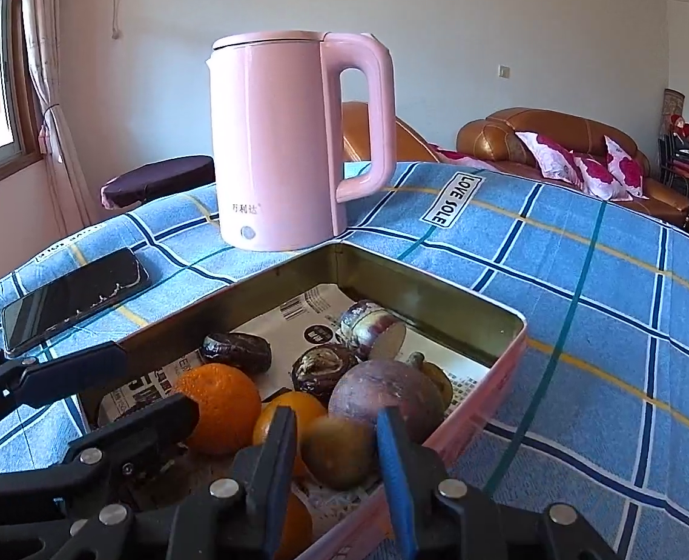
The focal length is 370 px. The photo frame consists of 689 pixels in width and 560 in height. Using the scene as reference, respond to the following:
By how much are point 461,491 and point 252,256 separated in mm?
314

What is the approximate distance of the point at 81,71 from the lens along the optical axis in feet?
5.007

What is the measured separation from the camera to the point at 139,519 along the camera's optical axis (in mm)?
60

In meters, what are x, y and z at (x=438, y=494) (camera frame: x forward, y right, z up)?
(0.069, 0.021, -0.046)

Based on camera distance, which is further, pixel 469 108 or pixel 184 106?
pixel 469 108

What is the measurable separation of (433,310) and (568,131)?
285.0cm

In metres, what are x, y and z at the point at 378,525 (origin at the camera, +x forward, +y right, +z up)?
(0.112, 0.013, -0.087)

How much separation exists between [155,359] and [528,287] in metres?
0.281

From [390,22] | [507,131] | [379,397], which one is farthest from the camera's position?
[507,131]

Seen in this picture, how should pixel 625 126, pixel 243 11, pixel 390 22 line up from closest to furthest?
pixel 243 11 → pixel 390 22 → pixel 625 126

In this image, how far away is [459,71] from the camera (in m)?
2.185

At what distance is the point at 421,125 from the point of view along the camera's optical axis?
231.8 cm

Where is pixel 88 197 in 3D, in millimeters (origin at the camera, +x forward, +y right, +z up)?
(1673, -1402, 497)

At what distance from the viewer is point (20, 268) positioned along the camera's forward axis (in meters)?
0.305

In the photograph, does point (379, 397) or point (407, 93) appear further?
point (407, 93)

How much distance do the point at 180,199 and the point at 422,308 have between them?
343 millimetres

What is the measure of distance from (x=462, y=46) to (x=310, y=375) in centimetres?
267.8

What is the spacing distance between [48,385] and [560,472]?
0.799ft

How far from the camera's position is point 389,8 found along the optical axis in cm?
189.0

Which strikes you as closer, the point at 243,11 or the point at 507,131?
the point at 243,11

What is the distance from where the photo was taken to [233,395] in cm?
15.7

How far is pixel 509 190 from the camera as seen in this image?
37.4 cm

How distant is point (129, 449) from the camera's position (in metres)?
0.093
